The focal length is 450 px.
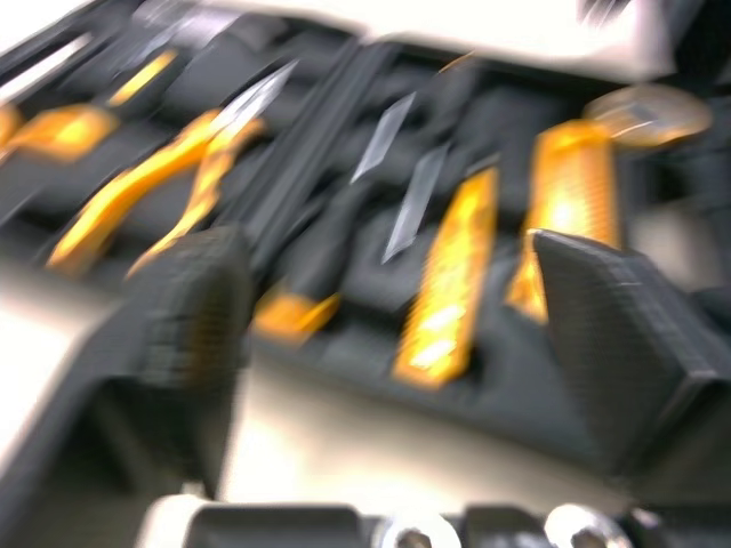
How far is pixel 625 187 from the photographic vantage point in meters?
0.198

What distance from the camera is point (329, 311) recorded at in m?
0.172

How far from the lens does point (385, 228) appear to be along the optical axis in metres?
0.196

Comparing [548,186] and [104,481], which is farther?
[548,186]

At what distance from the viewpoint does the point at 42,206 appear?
194 millimetres

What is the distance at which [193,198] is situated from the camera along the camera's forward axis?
20.0cm

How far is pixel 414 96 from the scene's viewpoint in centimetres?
24.4

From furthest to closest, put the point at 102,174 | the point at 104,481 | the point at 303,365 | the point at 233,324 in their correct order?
the point at 102,174, the point at 303,365, the point at 233,324, the point at 104,481

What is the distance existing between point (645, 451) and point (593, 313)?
0.073 ft

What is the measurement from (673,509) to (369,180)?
17.1 cm

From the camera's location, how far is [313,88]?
244mm

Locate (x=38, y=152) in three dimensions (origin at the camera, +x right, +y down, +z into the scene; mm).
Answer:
(-158, -59, 213)

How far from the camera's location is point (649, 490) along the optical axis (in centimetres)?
6.8

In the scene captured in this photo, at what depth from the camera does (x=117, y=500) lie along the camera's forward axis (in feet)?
0.212

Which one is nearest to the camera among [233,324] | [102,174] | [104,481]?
[104,481]

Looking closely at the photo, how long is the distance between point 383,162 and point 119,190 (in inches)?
4.67

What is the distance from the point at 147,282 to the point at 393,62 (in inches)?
9.25

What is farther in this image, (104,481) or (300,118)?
(300,118)

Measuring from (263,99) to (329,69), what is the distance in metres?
0.047

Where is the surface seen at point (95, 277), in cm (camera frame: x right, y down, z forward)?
(-10.7, 0.1, 17.7)

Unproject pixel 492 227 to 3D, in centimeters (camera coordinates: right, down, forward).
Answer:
(5.6, -2.0, 19.6)

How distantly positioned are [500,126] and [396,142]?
2.19 inches

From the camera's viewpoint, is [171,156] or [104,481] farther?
[171,156]
